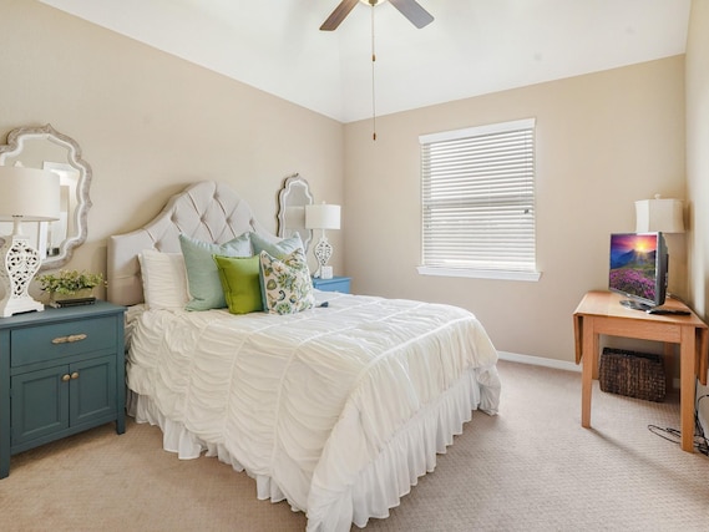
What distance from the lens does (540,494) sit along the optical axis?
1.92 meters

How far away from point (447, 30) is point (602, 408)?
3.28m

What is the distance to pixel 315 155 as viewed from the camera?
181 inches

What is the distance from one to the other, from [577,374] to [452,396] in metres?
1.83

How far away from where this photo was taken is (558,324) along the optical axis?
3.75m

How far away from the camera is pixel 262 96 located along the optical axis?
394 centimetres

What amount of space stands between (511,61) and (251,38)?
2.31 meters

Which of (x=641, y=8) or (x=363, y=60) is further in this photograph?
(x=363, y=60)

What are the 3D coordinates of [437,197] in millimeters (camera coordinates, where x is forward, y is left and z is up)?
(4384, -902, 742)

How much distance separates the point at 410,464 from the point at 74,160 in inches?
109

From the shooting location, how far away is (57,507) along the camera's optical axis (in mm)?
1781

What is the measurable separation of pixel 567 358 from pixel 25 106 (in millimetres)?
4537

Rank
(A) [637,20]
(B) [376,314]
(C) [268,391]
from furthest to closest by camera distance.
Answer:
(A) [637,20] > (B) [376,314] > (C) [268,391]

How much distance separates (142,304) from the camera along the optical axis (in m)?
2.87

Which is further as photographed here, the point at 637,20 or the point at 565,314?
the point at 565,314

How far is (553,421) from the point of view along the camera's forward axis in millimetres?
2695

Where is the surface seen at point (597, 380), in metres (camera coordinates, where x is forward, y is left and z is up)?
(3.46, -2.06, -0.97)

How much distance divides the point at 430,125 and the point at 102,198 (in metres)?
3.17

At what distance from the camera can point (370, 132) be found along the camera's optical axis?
188 inches

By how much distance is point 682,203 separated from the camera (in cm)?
308

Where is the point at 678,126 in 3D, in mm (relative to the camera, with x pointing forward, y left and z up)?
(3198, -2533, 1092)

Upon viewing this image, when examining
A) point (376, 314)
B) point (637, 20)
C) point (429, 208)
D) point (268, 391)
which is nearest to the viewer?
point (268, 391)

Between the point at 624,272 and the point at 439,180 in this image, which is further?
the point at 439,180
